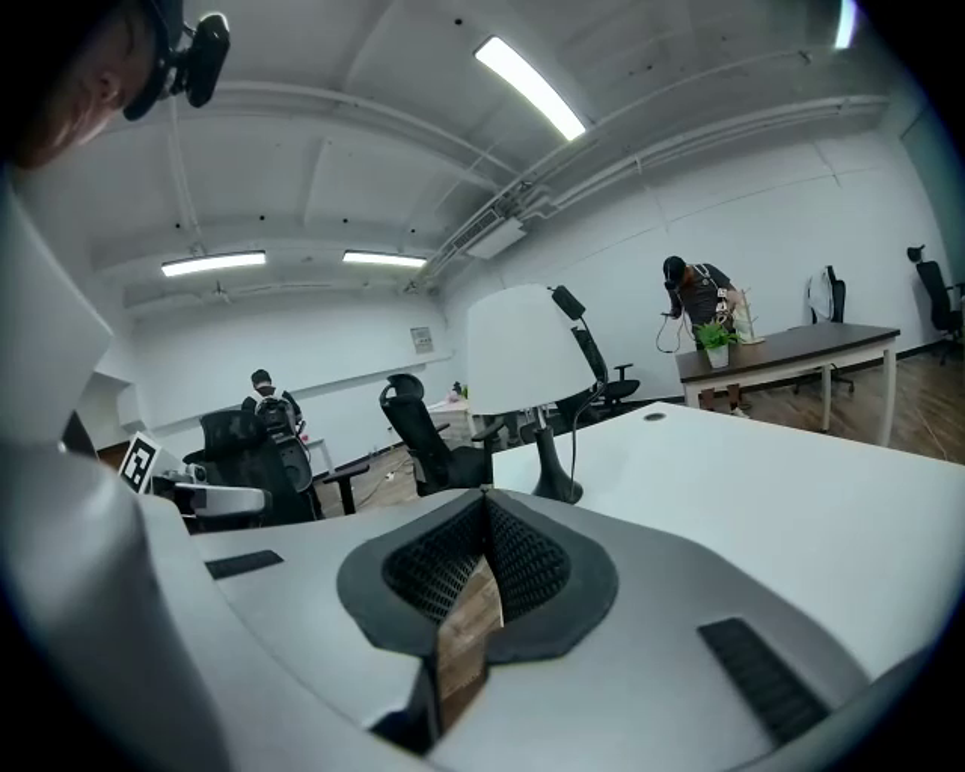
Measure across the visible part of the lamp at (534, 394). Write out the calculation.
True size: about 15.2 cm
Opposite edges: (469, 394), (573, 394)
Size in the image = 573 - 469 = 104 px
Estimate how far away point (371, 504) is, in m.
2.024
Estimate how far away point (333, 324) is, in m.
3.560
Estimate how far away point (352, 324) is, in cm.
378.0
